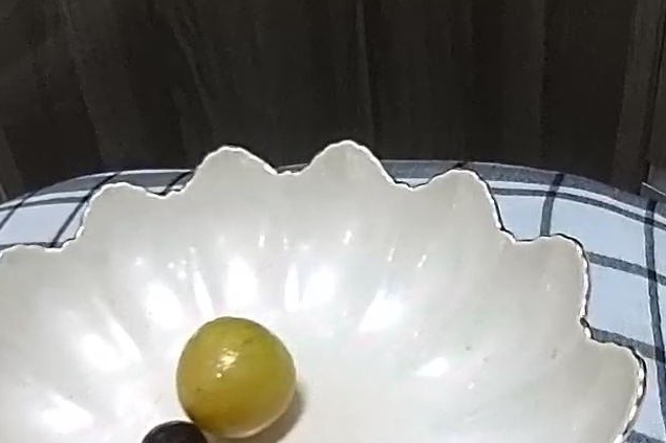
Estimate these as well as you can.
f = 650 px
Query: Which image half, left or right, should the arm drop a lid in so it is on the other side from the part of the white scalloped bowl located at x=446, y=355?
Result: left
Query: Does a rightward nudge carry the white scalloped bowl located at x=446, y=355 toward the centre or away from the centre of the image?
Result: away from the centre
